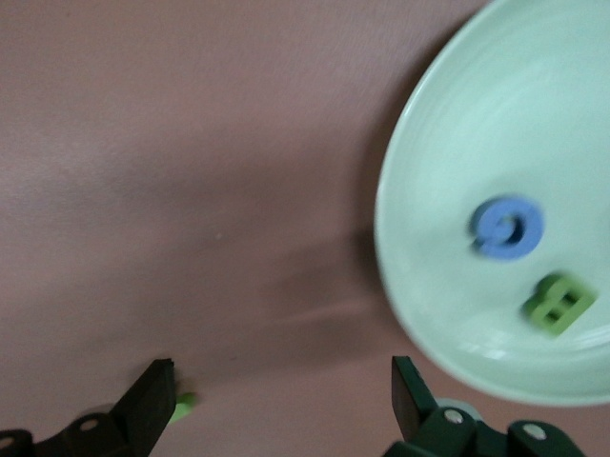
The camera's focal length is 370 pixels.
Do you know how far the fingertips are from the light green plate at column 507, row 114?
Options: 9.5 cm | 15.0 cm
15.0 cm

